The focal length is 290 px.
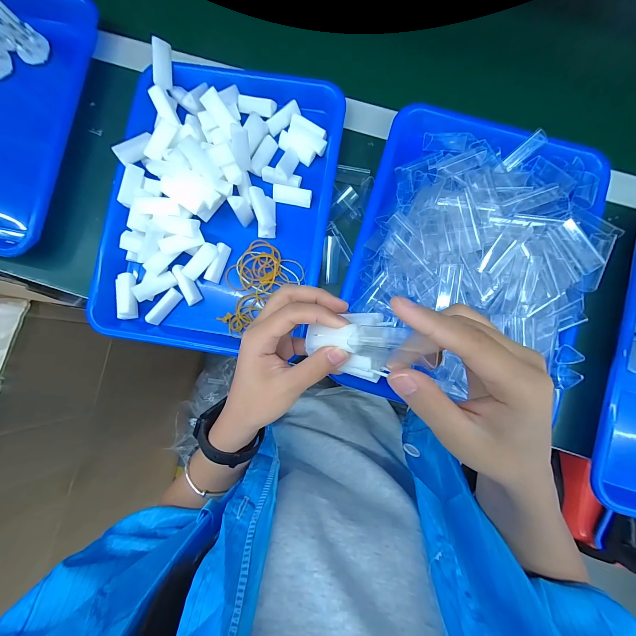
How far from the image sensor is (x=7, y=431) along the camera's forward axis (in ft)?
1.308

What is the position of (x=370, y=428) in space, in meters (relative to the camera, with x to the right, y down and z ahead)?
(0.073, 0.155, 0.407)

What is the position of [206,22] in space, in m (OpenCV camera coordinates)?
(-0.253, -0.673, 0.661)

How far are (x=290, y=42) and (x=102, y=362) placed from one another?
34.08 inches

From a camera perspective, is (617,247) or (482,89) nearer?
(617,247)

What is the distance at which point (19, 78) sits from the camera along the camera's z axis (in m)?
0.384

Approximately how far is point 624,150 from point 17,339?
1.124 meters

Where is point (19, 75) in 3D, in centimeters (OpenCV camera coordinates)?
(-39.2, -31.9, 38.1)

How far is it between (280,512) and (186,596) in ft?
0.268

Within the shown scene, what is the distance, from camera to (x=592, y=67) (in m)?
0.614

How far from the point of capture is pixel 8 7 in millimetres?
334

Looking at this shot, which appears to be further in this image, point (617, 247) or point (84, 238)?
point (84, 238)

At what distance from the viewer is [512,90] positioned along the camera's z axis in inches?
28.89

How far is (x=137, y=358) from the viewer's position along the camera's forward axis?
0.621 meters

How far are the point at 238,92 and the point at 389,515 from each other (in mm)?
482

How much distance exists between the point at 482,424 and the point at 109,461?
70.0 centimetres

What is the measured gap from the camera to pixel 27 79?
1.269 feet

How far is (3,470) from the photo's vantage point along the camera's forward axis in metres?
0.408

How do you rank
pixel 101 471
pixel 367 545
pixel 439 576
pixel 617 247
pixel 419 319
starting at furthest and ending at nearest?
1. pixel 101 471
2. pixel 617 247
3. pixel 367 545
4. pixel 439 576
5. pixel 419 319

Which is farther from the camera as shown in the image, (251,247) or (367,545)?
(251,247)

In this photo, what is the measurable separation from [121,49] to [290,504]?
587 mm

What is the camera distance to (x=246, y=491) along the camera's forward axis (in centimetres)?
24.3

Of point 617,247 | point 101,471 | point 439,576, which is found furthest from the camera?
point 101,471
